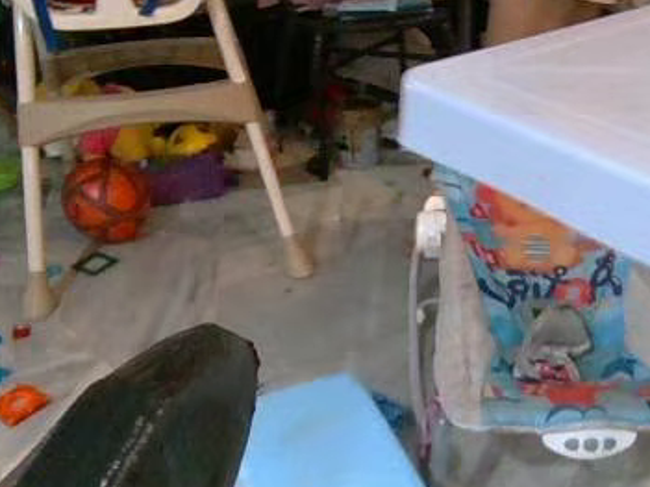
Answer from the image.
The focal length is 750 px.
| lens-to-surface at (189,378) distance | 8.2 cm |
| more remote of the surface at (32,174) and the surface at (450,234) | the surface at (32,174) |
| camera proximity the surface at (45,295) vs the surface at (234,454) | the surface at (234,454) |
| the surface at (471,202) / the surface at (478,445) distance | 38.2 cm |
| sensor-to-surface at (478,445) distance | 109.6 cm |
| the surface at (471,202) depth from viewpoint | 119.5 cm |
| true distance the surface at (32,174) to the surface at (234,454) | 150.4 cm |
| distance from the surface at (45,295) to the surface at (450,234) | 82.1 cm |
